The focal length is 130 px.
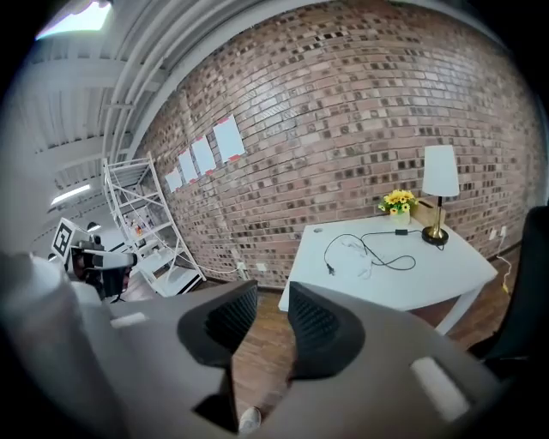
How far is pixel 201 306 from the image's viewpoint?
0.055 metres

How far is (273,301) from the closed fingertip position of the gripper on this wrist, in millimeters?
1330

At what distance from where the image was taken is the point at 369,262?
380 millimetres

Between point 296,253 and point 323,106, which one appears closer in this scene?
point 323,106

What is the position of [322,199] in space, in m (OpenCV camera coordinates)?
(0.302, -0.113, 0.770)

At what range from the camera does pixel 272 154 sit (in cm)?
77.1

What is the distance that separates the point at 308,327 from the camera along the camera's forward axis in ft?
0.246

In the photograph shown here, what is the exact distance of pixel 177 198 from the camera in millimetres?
1284

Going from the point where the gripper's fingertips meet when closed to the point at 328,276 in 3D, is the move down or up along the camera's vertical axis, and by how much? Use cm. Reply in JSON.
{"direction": "down", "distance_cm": 16.0}

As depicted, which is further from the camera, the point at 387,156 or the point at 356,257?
the point at 387,156

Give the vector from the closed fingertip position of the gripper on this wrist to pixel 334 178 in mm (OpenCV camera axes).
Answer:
(357, -281, 594)

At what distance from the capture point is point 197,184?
42.88 inches

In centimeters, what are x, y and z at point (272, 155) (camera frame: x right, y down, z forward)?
(-1.4, -39.5, 77.2)

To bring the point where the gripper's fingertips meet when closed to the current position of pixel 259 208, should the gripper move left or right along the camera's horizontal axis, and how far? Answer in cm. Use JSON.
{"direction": "left", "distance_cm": 10.6}

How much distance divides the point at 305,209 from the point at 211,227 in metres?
0.952

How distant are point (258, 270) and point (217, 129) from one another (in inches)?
50.90

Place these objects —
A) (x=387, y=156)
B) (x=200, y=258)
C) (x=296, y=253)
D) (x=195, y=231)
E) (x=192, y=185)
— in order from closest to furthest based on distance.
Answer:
(x=387, y=156)
(x=296, y=253)
(x=192, y=185)
(x=195, y=231)
(x=200, y=258)

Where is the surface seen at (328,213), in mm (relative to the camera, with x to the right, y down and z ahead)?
(349, -28, 789)

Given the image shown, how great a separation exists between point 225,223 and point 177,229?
95.7cm

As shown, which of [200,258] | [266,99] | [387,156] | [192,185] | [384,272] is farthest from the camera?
[200,258]

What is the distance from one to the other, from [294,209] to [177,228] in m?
1.609

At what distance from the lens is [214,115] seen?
0.777 m

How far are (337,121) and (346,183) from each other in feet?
1.168

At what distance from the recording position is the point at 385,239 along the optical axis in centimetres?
47.2

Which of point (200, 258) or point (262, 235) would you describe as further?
point (200, 258)

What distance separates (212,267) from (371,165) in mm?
1918

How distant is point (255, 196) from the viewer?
0.929 meters
